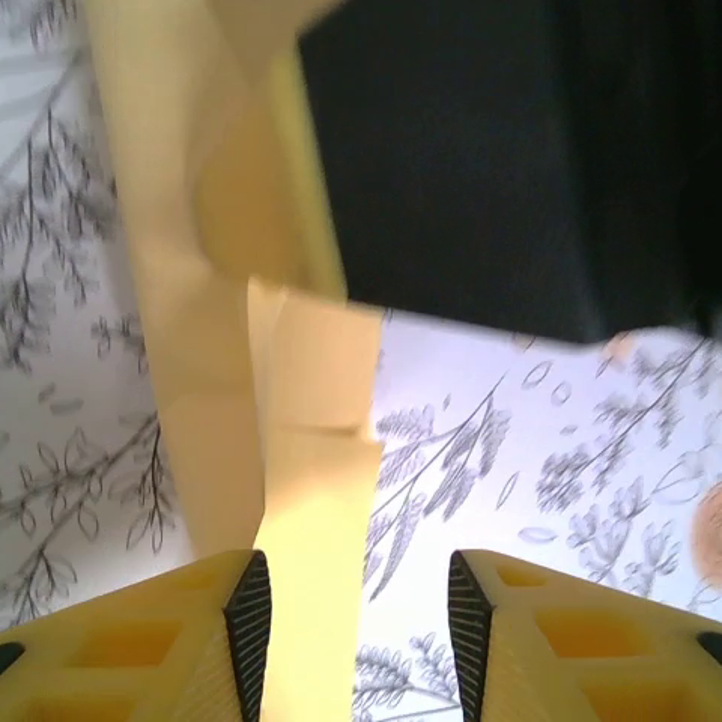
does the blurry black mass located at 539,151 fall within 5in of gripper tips Yes.
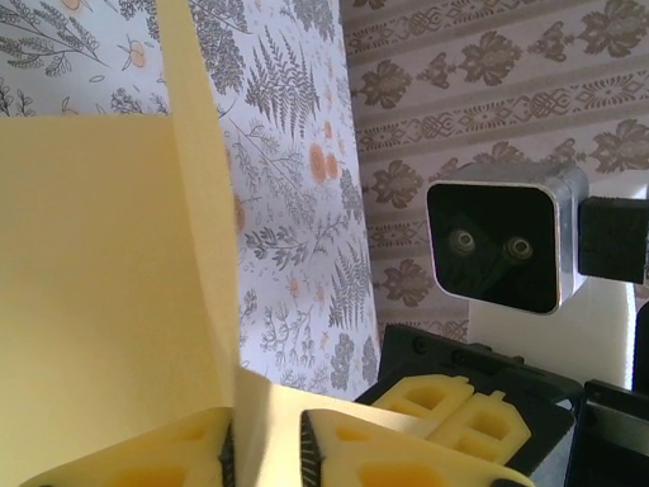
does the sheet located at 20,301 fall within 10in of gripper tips Yes.
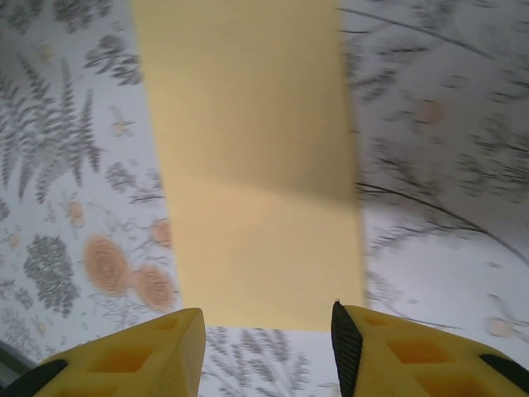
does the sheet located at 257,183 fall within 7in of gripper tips Yes.
